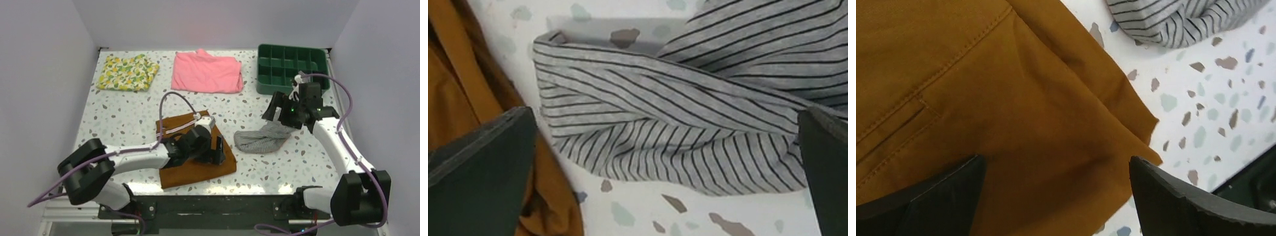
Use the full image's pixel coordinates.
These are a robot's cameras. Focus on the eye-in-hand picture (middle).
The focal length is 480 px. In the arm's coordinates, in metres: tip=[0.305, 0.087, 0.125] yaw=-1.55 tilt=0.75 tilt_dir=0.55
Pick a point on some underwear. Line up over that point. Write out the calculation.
Underwear: pixel (780, 36)
Going straight down, the gripper lands at: (747, 49)
Error right in the picture ≈ 0.016 m
Error up in the picture ≈ 0.008 m
Picture right, in the arm's axes = (cos(yaw), sin(yaw)) = (cos(-1.55), sin(-1.55)) = (0.021, -1.000)
Picture up, in the arm's axes = (-sin(yaw), cos(yaw)) = (1.000, 0.021)
Move = error right × picture right + error up × picture up = 0.016 × (0.021, -1.000) + 0.008 × (1.000, 0.021) = (0.008, -0.016) m
Goal = tip + move = (0.305, 0.087) + (0.008, -0.016) = (0.313, 0.071) m
Length of the move = √(0.008² + (-0.016)²) = 0.018 m
Lined up before moving (within 0.02 m)? 0.018 < 0.02, so yes
